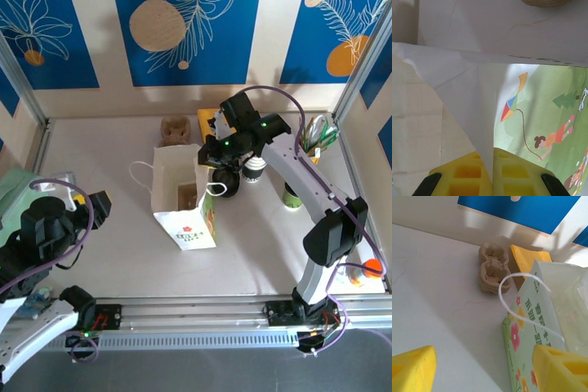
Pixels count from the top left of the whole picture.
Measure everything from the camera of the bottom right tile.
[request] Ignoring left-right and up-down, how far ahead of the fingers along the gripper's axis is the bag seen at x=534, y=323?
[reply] 15.2 centimetres.
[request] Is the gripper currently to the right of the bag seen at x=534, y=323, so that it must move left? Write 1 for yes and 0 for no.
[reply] 0
